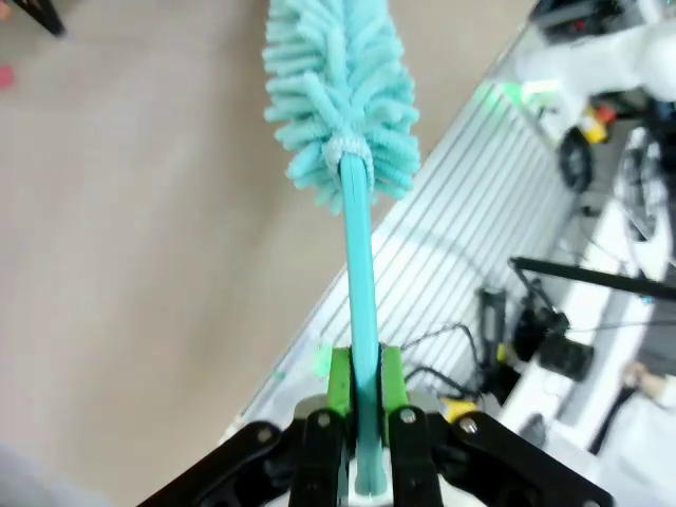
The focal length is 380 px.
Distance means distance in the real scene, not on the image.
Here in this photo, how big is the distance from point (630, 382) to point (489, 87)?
1.08 meters

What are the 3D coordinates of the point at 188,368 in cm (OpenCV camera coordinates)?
(-15.9, 11.1, 36.3)

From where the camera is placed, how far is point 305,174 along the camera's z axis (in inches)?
6.09

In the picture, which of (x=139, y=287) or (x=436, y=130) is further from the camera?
(x=436, y=130)

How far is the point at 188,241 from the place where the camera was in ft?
1.13

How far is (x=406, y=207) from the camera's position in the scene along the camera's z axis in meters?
0.62

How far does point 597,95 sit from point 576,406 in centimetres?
73.7

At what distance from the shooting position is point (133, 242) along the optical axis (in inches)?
12.64

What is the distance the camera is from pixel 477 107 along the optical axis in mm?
661

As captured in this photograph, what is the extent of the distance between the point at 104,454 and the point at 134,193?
287 millimetres

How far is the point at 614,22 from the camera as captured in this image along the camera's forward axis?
1.32 metres

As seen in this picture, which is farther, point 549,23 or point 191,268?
point 549,23

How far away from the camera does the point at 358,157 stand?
0.468 ft

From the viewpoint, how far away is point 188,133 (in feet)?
1.07

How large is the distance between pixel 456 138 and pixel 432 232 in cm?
17.9

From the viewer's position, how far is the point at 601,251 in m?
0.76

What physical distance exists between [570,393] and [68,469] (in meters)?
0.99

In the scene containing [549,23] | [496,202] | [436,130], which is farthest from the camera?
[549,23]

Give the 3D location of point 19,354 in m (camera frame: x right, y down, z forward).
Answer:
(-0.324, 0.095, 0.277)

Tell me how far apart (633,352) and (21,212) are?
1462 mm

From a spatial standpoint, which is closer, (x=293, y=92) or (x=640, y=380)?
(x=293, y=92)

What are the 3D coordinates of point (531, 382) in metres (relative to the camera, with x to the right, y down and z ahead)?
(0.387, 0.252, 0.695)

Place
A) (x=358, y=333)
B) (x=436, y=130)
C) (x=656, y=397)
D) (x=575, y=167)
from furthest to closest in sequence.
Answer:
(x=656, y=397), (x=575, y=167), (x=436, y=130), (x=358, y=333)
